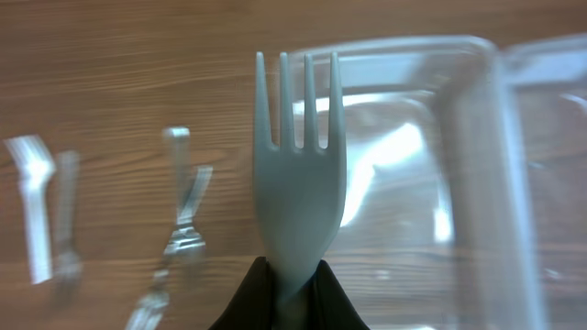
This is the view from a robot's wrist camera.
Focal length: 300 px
### What is the distance between the surface at (177, 253) and the surface at (418, 17), measured point to point?
A: 26.1 cm B: 40.0 cm
B

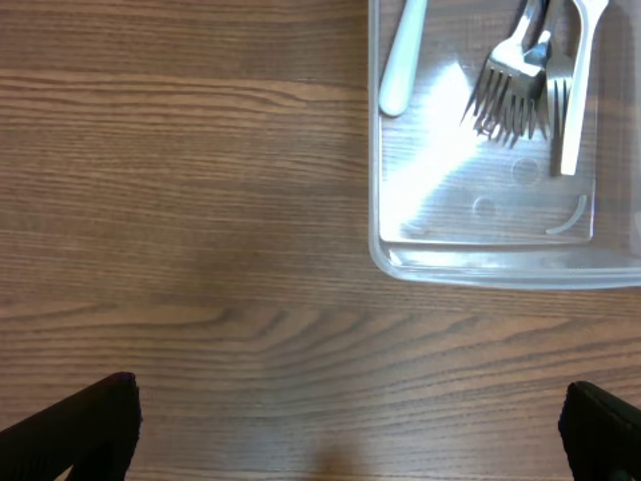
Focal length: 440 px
### What is the distance between the surface at (359, 287) and the surface at (263, 448), measured point to point?
A: 7.2 cm B: 13.7 cm C: 25.9 cm D: 3.8 cm
B

